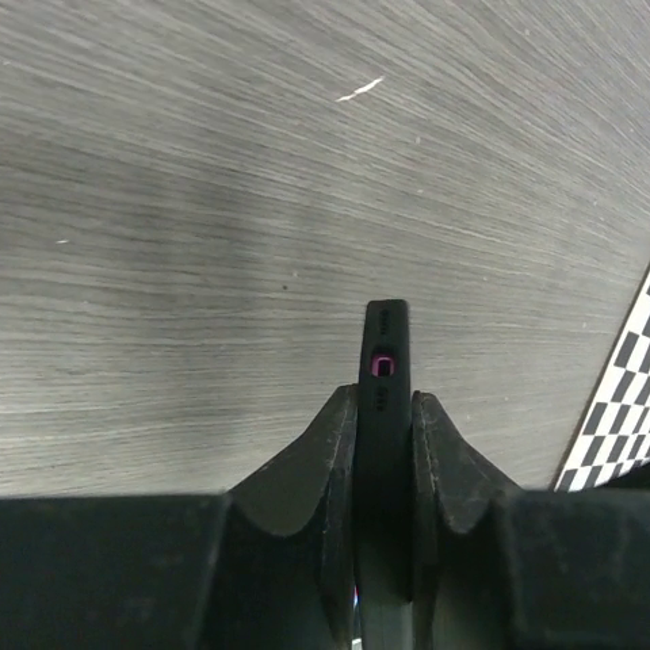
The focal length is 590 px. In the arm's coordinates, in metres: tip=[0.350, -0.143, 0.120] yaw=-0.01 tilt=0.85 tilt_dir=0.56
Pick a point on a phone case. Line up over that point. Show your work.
Phone case: at (386, 340)
Where the gripper would land: (186, 287)
Gap right in the image: about -0.004 m
Gap up in the image: about 0.021 m (as if seen from straight overhead; perspective puts the point's pixel below the landing spot)
Image right, in the arm's axes = (cos(yaw), sin(yaw)) = (cos(-0.01), sin(-0.01)) = (1.000, -0.010)
Image up, in the arm's axes = (-sin(yaw), cos(yaw)) = (0.010, 1.000)
Move = gap right * image right + gap up * image up = -0.004 * (1.000, -0.010) + 0.021 * (0.010, 1.000) = (-0.004, 0.021) m
New position = tip + move = (0.350, -0.143) + (-0.004, 0.021) = (0.346, -0.122) m
Distance to move = sqrt((-0.004)^2 + 0.021^2) = 0.021 m
Lined up before the move (within 0.02 m)? 0.021 >= 0.02, so no
